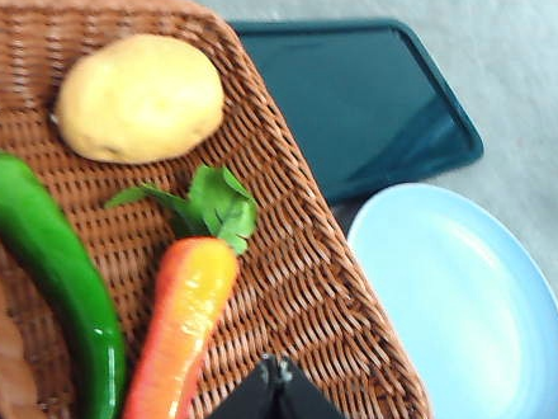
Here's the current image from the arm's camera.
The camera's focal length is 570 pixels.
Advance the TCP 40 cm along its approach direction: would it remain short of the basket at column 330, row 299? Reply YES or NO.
NO.

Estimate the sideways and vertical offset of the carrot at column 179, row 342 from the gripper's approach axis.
Left 4.4 cm, down 5.7 cm.

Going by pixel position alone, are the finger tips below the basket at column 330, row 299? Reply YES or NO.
YES.

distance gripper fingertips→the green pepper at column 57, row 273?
16.1 cm.

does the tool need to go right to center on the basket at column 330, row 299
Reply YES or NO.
YES.

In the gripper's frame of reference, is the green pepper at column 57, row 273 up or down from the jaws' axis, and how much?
Down 2.5 cm.

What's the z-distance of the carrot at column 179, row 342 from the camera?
26.6 cm.

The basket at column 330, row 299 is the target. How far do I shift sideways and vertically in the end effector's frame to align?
Right 3.0 cm, down 5.9 cm.

